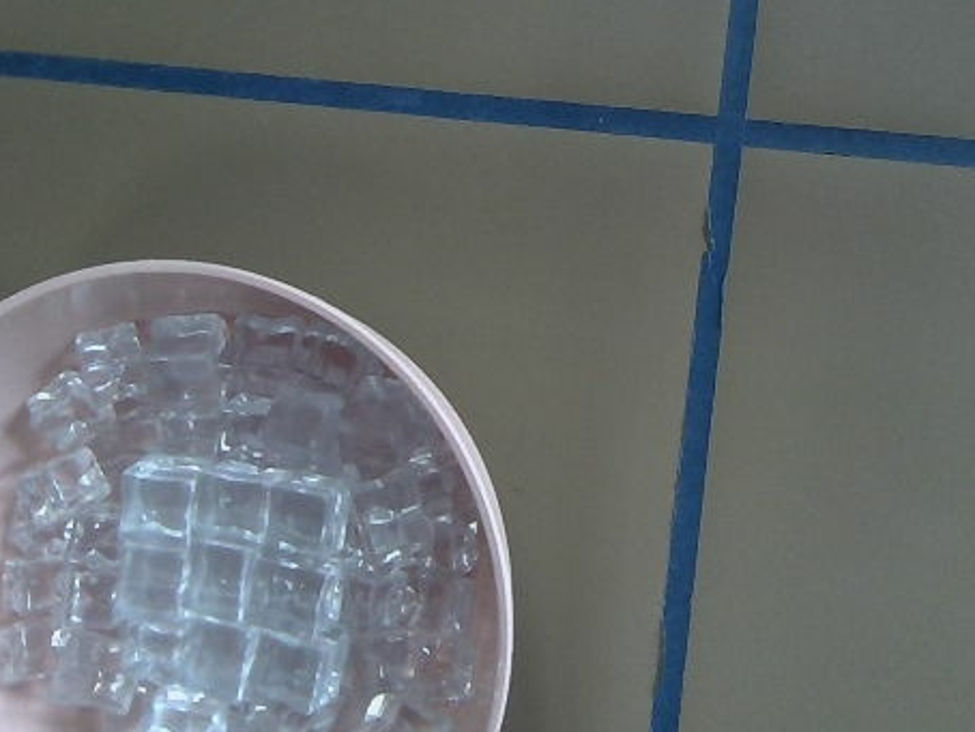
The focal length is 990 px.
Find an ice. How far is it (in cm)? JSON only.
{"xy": [24, 638], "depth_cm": 33.0}
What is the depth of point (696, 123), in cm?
36.5
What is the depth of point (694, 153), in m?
0.364
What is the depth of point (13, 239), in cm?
38.7
